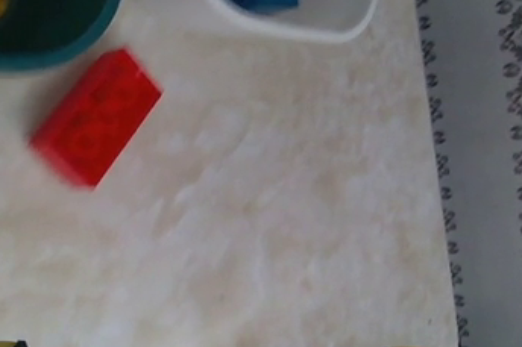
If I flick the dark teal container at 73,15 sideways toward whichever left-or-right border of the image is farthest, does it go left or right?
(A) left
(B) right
B
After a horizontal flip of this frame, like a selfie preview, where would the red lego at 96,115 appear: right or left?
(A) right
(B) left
A
